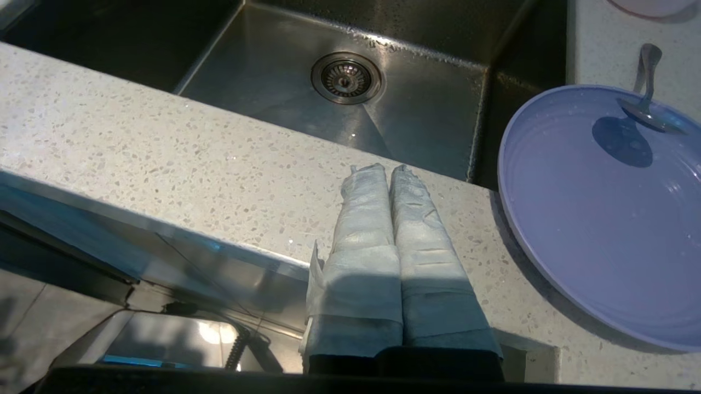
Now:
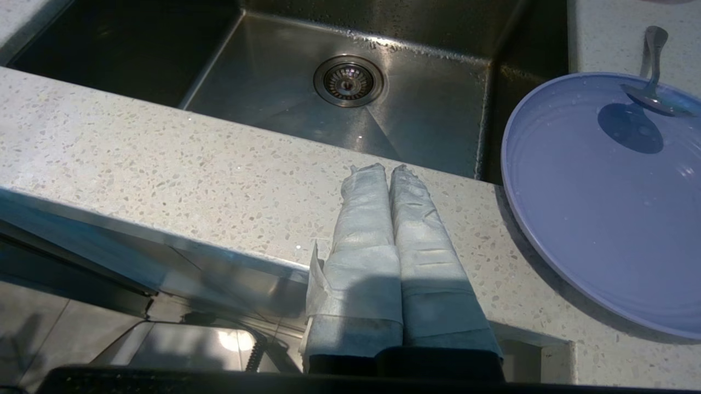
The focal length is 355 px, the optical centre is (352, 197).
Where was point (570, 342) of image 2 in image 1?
[556, 348]
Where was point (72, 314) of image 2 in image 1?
[48, 299]
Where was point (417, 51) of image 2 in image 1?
[416, 52]
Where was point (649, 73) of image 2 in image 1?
[643, 89]
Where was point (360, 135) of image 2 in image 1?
[354, 133]
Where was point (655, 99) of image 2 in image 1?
[648, 115]
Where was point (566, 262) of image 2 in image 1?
[555, 270]
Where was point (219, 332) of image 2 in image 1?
[200, 324]
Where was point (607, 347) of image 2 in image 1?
[590, 354]
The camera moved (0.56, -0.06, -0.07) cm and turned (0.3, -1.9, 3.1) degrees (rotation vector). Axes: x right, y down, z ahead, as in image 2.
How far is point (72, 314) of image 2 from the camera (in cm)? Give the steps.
Same point in image 1: (48, 299)
Lens distortion: small
With the camera's turn undone = (48, 299) rotated by (-0.3, 1.9, -3.1) degrees = (73, 314)
Shift in x = 73 - 72 = 1 px, too small to triangulate
Depth ≈ 100.8 cm
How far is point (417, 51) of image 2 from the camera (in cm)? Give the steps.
Same point in image 1: (416, 52)
Lens distortion: small
With the camera's turn undone = (416, 52) rotated by (-0.3, 1.9, -3.1) degrees = (420, 50)
Shift in x = 420 - 417 = 3 px, too small to triangulate
Depth ≈ 63.7 cm
